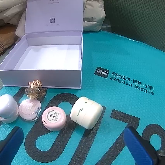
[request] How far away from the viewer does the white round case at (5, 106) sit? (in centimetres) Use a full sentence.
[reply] Relative to the camera, the white round case at (5, 106) sits at a depth of 20.1 cm.
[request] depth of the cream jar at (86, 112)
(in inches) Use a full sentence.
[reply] The depth of the cream jar at (86, 112) is 8.0 in.
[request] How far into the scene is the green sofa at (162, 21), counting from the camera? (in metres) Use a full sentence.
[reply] Seen from the camera, the green sofa at (162, 21) lies at a depth of 0.363 m.
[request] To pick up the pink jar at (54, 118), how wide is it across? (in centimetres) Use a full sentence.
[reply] The true width of the pink jar at (54, 118) is 4.9 cm.
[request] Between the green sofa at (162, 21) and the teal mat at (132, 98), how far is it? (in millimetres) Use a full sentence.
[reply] Between the teal mat at (132, 98) and the green sofa at (162, 21), the distance is 433 mm.
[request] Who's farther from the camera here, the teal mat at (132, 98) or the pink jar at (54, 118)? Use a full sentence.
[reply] Comparing how far the teal mat at (132, 98) and the pink jar at (54, 118) are from the camera, the farther is the teal mat.
